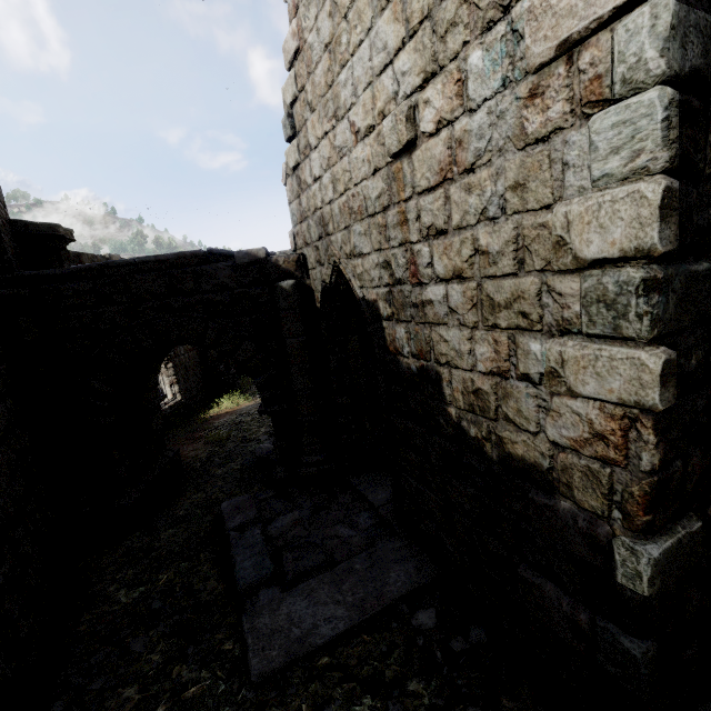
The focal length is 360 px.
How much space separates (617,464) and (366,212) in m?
3.53

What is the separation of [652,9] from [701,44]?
390mm

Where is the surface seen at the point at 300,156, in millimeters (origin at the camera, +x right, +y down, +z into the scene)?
(-891, -3232, 5762)

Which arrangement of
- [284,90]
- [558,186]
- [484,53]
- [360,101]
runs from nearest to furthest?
[558,186] → [484,53] → [360,101] → [284,90]

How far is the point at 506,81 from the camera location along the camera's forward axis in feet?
7.77

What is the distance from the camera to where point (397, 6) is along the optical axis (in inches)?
123

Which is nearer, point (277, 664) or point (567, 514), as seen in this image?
point (567, 514)

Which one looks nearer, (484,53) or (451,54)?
(484,53)

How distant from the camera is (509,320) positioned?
9.02ft

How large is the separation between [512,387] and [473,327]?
0.60 metres

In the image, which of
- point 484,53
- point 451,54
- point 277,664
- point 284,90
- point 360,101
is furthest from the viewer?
point 284,90

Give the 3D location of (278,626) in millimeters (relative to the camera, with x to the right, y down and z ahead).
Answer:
(-866, 3035, 3988)

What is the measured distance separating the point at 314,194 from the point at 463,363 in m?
3.81

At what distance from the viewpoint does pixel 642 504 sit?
2.19 meters

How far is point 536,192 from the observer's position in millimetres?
2344

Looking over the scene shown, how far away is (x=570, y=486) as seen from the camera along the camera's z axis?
257 cm

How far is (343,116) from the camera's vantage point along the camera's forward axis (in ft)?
14.1

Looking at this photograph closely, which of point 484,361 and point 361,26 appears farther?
point 361,26

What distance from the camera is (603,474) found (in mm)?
2332

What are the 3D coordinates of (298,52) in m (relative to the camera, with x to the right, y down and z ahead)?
(-0.81, -4.30, 5.05)

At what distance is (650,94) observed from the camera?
170cm

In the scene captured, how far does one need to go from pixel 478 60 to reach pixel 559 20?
67 centimetres

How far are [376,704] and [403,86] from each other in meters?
5.59
